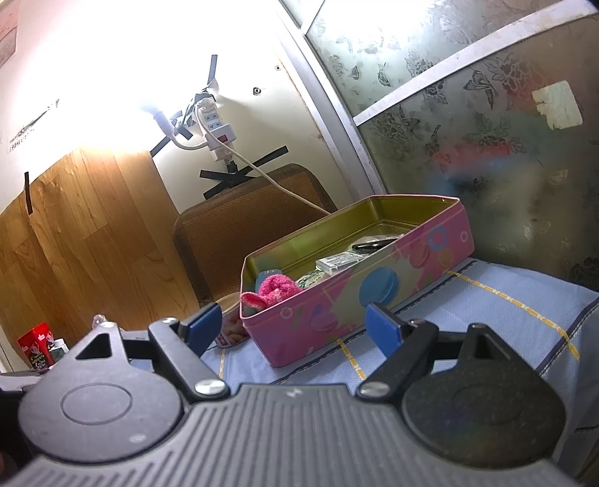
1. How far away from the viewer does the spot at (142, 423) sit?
approx. 0.041m
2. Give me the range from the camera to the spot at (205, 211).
approx. 0.641m
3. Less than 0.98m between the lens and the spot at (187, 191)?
yes
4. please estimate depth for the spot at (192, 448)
approx. 0.038m
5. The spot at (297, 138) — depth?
approx. 0.712m
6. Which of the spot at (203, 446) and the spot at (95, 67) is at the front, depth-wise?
the spot at (203, 446)
